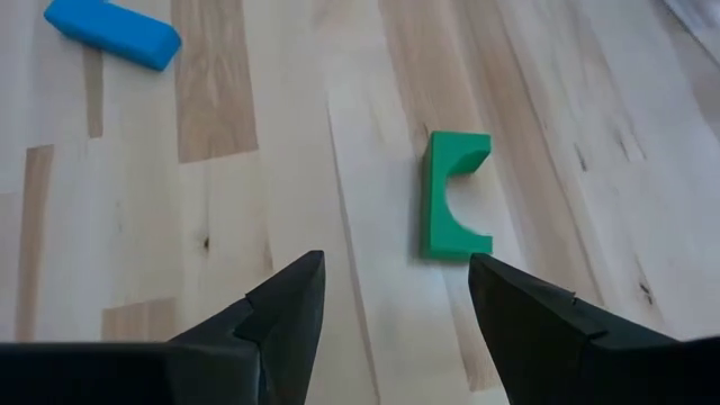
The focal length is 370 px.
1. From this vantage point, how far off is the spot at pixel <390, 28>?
23.1 centimeters
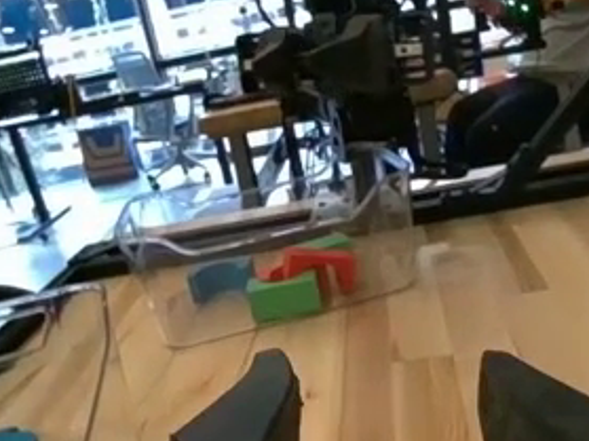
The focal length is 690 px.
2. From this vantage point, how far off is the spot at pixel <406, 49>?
57.3 centimeters
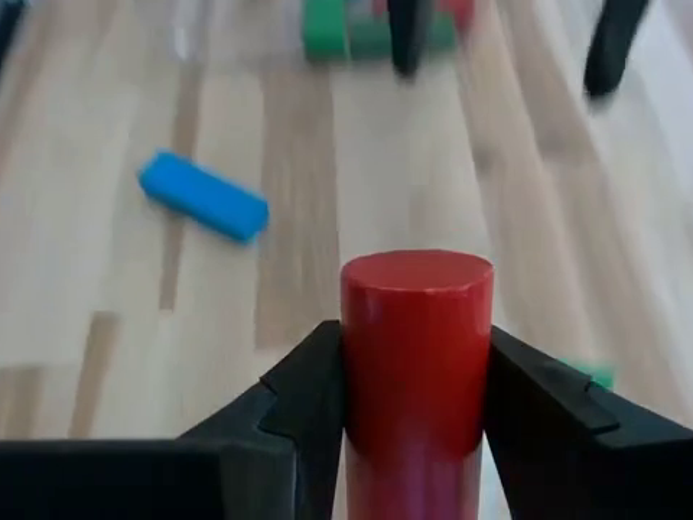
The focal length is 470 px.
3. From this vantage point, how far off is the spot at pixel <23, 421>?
23.1 centimeters
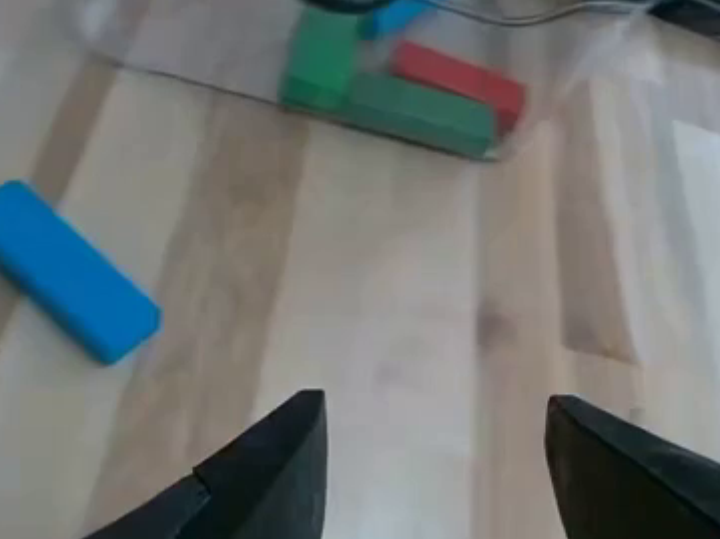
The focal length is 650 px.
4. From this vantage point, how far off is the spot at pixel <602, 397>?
28.2 centimeters
